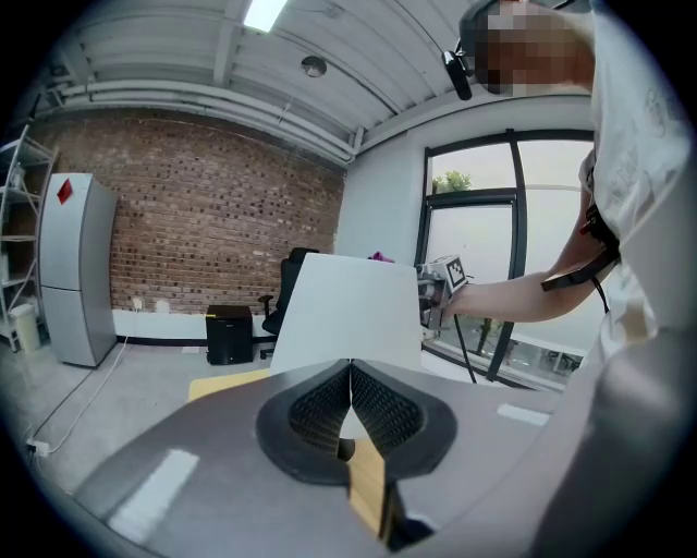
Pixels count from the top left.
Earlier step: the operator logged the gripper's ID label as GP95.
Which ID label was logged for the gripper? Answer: GP95
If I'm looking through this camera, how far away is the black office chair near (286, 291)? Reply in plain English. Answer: In camera coordinates, the black office chair near (286, 291) has a depth of 1.65 m.
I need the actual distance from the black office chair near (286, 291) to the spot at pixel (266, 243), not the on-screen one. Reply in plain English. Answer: In the real scene, the black office chair near (286, 291) and the spot at pixel (266, 243) are separated by 0.61 m, point to point.
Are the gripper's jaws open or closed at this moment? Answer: The jaws look closed, with their far tips meeting.
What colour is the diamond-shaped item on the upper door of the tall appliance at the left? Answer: The diamond-shaped item is red.
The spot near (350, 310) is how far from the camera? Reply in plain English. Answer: Relative to the camera, the spot near (350, 310) sits at a depth of 0.17 m.
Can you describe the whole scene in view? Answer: A gripper with dark, textured jaws is in the foreground of a room with a brick wall, a tall fridge-like appliance and a black office chair. A person in a white top stands at the right with a device at their hand, near large dark-framed windows. A large plain white panel stands in the middle, and pipes run along the white ceiling.
